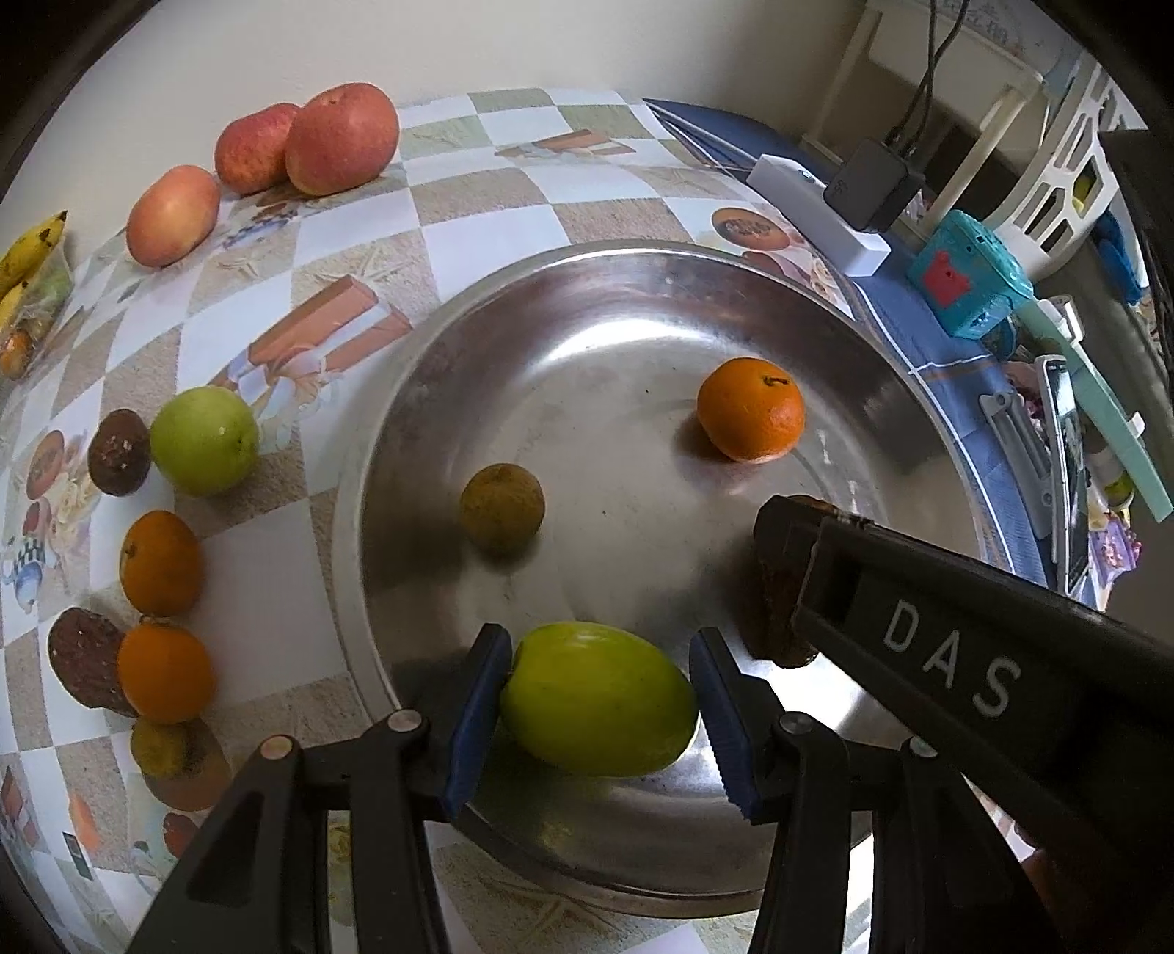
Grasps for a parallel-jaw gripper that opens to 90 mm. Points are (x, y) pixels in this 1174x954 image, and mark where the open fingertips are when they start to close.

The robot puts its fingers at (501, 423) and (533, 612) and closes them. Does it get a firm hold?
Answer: Yes

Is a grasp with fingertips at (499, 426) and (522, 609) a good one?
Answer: Yes

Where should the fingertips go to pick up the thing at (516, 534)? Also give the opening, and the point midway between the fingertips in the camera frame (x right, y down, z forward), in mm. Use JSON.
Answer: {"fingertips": [[498, 627], [508, 415]], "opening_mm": 69, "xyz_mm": [-28, -1, 136]}

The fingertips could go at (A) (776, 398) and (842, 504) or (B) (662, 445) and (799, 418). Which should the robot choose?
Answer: B

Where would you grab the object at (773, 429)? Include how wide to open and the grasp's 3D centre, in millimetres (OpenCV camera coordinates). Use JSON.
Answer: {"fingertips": [[676, 376], [797, 481]], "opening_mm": 61, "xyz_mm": [54, -33, 162]}

